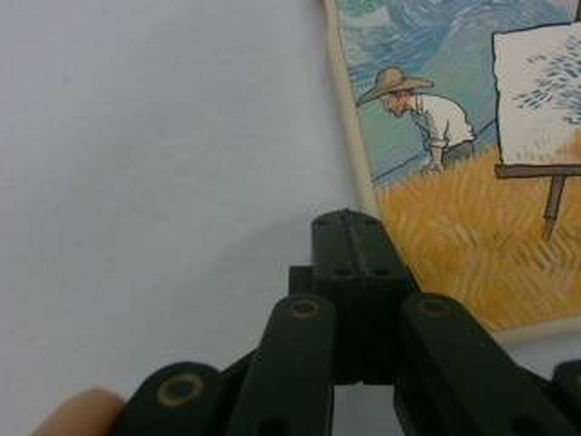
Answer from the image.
pixel column 191, row 173 / pixel column 115, row 253 distance (centimetres): 3.2
camera-nearest of pixel column 518, row 29 and pixel column 356, row 280: pixel column 356, row 280
pixel column 429, row 329 camera distance (centimetres): 6.2
range to pixel column 115, row 253 (centimetres): 11.9
viewer distance to pixel column 507, row 108 (centimetres): 10.1
camera-to-pixel column 129, row 246 distance (centimetres): 11.9
